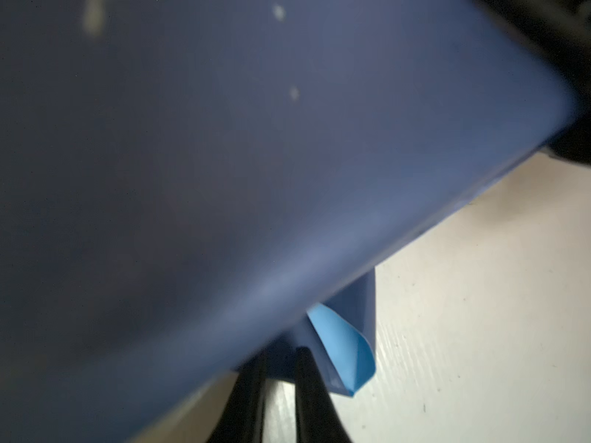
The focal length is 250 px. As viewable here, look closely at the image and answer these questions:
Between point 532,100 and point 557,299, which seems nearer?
point 532,100

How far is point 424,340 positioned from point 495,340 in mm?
66

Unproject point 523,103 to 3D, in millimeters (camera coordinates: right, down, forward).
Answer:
(52, -25, 60)

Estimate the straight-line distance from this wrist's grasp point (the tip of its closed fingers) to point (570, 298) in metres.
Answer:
0.271

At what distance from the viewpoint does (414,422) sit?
127mm

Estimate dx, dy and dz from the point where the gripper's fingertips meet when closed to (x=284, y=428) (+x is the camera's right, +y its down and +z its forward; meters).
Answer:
(0.002, 0.027, 0.005)

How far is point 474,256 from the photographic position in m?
0.172

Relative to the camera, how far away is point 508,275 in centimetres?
18.6

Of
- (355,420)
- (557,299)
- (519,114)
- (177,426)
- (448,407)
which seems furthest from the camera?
(557,299)

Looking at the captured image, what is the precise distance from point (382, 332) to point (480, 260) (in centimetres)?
9.7

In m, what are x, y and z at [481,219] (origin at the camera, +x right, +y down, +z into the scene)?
(0.132, -0.001, 0.184)

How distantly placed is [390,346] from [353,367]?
1.16 inches

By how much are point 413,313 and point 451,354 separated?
0.035 meters

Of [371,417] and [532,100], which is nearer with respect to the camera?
[532,100]

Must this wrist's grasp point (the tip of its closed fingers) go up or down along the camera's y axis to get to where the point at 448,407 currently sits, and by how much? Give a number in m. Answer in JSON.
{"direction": "down", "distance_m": 0.044}

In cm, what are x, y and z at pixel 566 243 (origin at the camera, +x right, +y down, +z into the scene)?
(24.3, 1.9, 23.7)

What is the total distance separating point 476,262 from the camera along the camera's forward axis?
0.563ft

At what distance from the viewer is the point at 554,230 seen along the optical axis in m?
0.231

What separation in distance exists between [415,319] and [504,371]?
0.083 m

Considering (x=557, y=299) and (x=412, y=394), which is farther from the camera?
(x=557, y=299)

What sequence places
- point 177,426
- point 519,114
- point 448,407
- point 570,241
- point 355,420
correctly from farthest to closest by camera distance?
point 570,241 → point 448,407 → point 355,420 → point 177,426 → point 519,114

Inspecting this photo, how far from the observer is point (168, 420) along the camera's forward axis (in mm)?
81

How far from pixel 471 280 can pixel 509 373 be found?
62mm

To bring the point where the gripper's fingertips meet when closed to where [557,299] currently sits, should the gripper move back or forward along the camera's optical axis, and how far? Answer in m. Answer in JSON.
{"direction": "forward", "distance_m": 0.119}

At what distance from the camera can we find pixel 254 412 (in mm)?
63

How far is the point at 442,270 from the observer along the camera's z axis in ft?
0.508

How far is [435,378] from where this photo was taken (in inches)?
5.44
